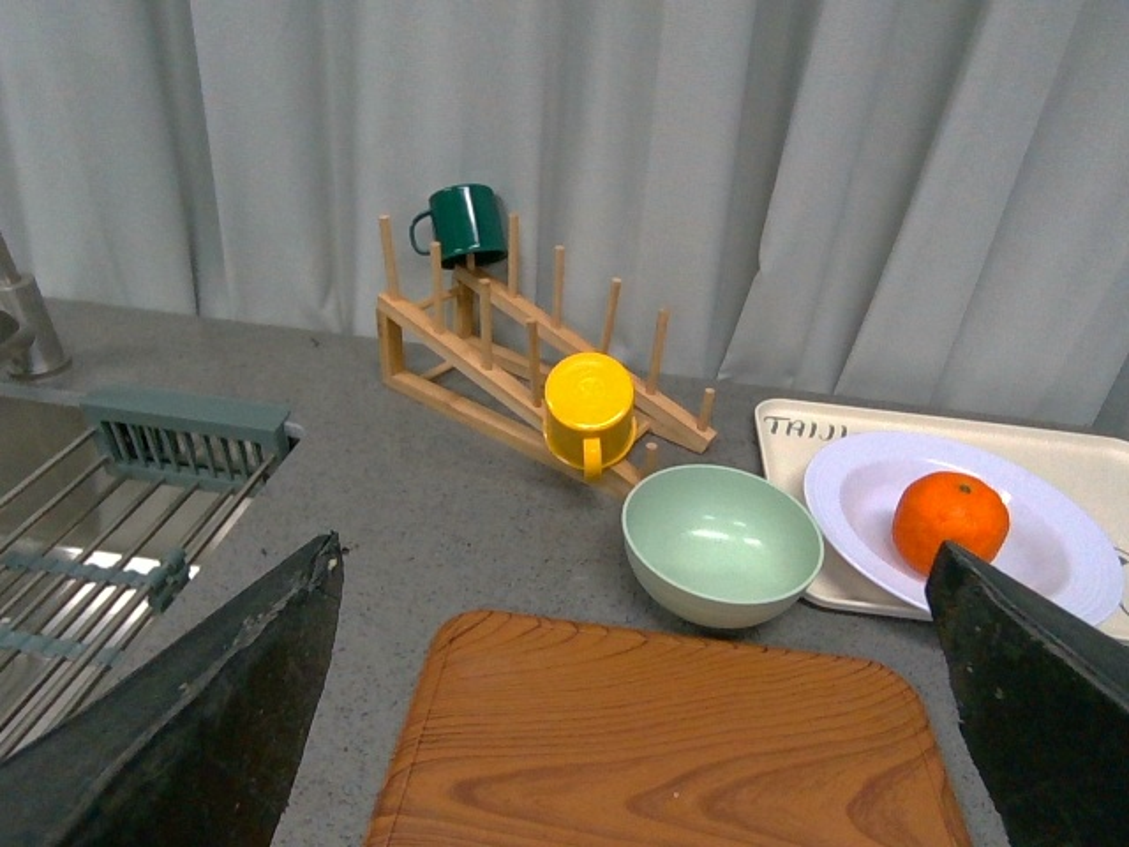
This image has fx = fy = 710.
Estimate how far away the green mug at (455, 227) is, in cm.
69.1
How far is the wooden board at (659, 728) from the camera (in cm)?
41.5
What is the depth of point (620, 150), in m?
0.662
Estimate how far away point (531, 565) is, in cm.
52.1
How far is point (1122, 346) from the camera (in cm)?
69.8
